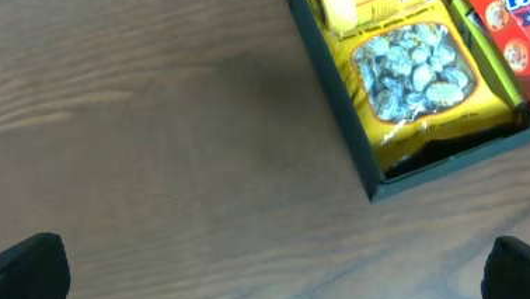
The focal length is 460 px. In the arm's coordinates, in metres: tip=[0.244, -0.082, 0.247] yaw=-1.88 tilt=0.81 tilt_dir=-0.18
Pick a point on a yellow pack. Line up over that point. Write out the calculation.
Yellow pack: pixel (425, 100)
Going straight down, the gripper lands at: (316, 264)
Gap right in the picture ~ 0.083 m
Gap up in the picture ~ 0.112 m
Picture right, in the arm's axes = (cos(yaw), sin(yaw)) = (cos(-1.88), sin(-1.88)) = (-0.304, -0.953)
Picture up, in the arm's axes = (-sin(yaw), cos(yaw)) = (0.953, -0.304)
Move = gap right * picture right + gap up * picture up = 0.083 * (-0.304, -0.953) + 0.112 * (0.953, -0.304) = (0.082, -0.113) m
Goal = tip + move = (0.244, -0.082) + (0.082, -0.113) = (0.326, -0.195) m
Distance to move = sqrt(0.082**2 + (-0.113)**2) = 0.140 m
Lined up before the move (within 0.02 m)? 0.140 >= 0.02, so no
